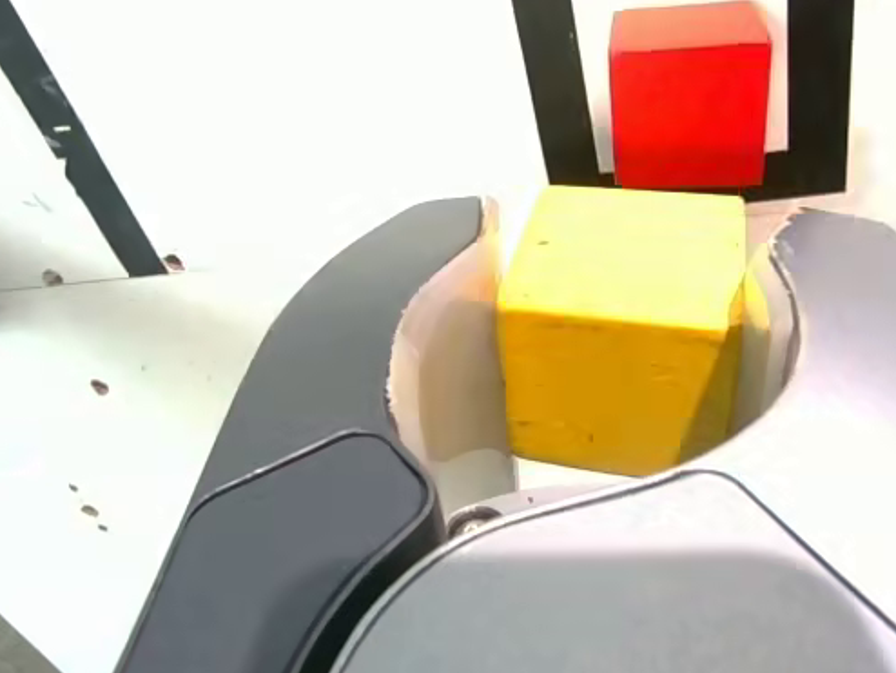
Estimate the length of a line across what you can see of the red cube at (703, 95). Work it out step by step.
True span ~ 4.0 cm
Edge pixels: (612, 95), (768, 95)
Span in the image = 768 - 612 = 156 px
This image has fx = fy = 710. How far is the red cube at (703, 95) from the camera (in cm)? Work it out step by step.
Distance from the camera = focal length * true span / span in the image = 710 * 4.0 / 156 = 18.2 cm
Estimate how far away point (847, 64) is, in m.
0.210
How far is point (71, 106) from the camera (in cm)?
26.2
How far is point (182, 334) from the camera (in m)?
0.322
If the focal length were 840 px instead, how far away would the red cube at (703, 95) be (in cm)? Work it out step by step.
Distance from the camera = focal length * true span / span in the image = 840 * 4.0 / 156 = 21.5 cm
